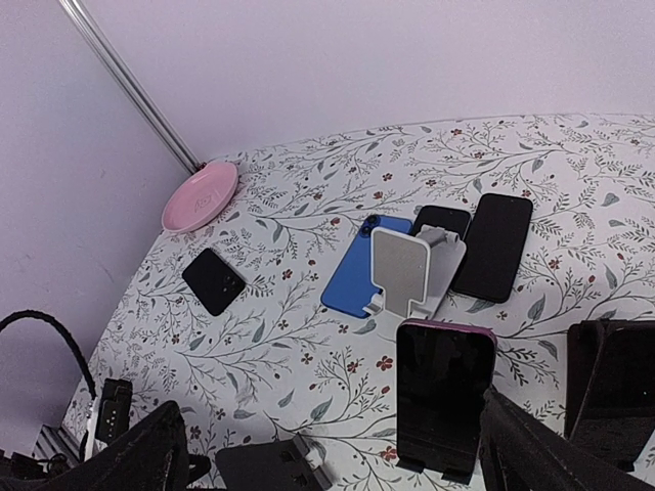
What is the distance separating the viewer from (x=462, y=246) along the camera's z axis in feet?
1.233

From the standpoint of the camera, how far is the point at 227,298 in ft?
1.620

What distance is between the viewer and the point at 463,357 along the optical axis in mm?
211

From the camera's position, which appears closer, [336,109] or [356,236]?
[356,236]

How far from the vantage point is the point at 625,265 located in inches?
11.30

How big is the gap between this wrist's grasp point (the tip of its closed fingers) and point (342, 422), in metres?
0.264

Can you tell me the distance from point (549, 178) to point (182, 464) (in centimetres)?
49.0

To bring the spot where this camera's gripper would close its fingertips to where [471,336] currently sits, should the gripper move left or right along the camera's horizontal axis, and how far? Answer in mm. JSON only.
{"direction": "right", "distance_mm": 89}

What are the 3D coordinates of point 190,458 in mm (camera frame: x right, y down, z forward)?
(-132, 206, 272)

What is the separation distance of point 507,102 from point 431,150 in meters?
0.160

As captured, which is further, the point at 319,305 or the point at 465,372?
the point at 319,305

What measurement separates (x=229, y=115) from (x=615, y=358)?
0.765 m

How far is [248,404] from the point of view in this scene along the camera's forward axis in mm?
378

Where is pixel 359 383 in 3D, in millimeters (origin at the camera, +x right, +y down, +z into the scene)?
(32, 146, 345)

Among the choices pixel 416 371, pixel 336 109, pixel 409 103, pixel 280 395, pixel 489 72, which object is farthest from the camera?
pixel 336 109

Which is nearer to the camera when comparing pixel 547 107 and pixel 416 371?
pixel 416 371

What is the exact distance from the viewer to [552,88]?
1.437ft

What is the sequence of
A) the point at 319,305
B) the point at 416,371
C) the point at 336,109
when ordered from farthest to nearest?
the point at 336,109 > the point at 319,305 > the point at 416,371

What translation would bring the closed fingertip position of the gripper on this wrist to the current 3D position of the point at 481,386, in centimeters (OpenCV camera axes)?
(10.2, 4.4, 11.4)

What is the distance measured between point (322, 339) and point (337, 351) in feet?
0.085

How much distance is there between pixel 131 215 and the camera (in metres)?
0.727

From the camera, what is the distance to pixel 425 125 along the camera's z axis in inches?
22.70

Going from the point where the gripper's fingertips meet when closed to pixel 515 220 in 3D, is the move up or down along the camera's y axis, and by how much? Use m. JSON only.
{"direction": "up", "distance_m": 0.080}

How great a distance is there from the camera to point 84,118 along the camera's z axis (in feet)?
1.962

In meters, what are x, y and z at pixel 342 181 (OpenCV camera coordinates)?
(0.022, -0.102, 0.566)

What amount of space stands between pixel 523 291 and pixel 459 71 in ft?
1.180

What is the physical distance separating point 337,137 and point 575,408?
591 mm
